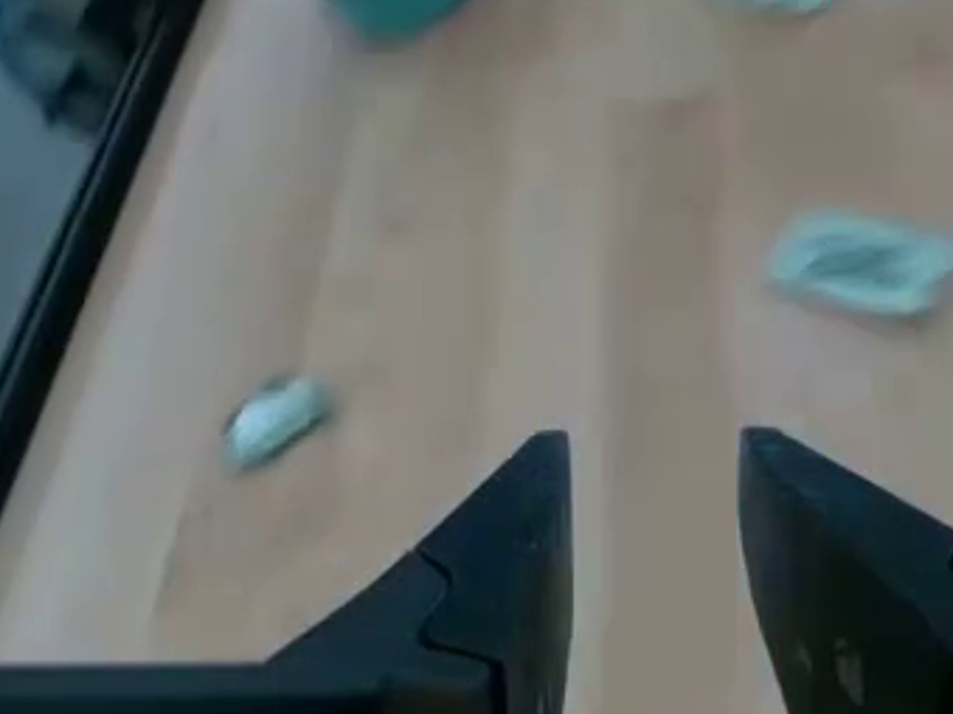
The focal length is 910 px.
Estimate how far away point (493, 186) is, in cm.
41.2
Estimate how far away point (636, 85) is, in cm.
41.0
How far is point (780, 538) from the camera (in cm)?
8.8
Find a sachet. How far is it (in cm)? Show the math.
Location: (867, 265)
Edges: (778, 246), (945, 283)
Size in the image = sqrt((945 - 778)^2 + (283 - 246)^2) = 171 px
Real size: about 5.9 cm
Distance from the camera = focal length * real size / size in the image = 910 * 5.9 / 171 = 31.4 cm
